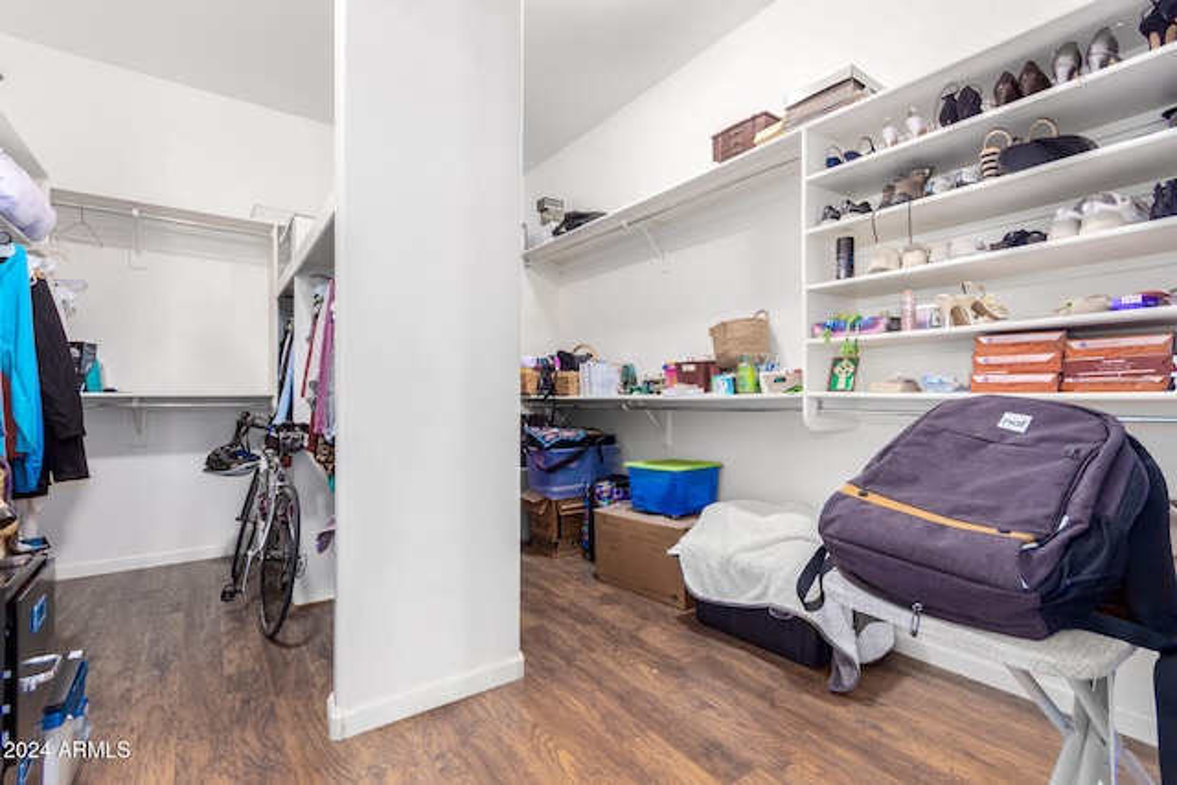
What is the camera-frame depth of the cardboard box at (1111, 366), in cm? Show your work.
Opposite edges: (1062, 367), (1172, 364)
Physical size across the line of sight ≈ 30.7 cm
Size in pixels = √((1172 − 1062)² + (367 − 364)²) = 110 px
Focal length ≈ 560 px
Distance from the camera = focal length × physical size / size in pixels = 560 × 30.7 / 110 = 156.3 cm
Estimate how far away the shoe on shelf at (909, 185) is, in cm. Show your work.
Opposite edges: (893, 203), (932, 168)
Physical size across the line of sight ≈ 18.9 cm
Size in pixels = √((932 − 893)² + (203 − 168)²) = 52 px
Distance from the camera = focal length × physical size / size in pixels = 560 × 18.9 / 52 = 203.5 cm
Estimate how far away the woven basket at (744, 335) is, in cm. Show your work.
Opposite edges: (712, 347), (771, 333)
Physical size across the line of sight ≈ 29.8 cm
Size in pixels = √((771 − 712)² + (347 − 333)²) = 61 px
Distance from the camera = focal length × physical size / size in pixels = 560 × 29.8 / 61 = 273.6 cm
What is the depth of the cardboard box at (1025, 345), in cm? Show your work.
Opposite edges: (973, 345), (1065, 342)
Physical size across the line of sight ≈ 28.7 cm
Size in pixels = √((1065 − 973)² + (345 − 342)²) = 92 px
Distance from the camera = focal length × physical size / size in pixels = 560 × 28.7 / 92 = 174.7 cm
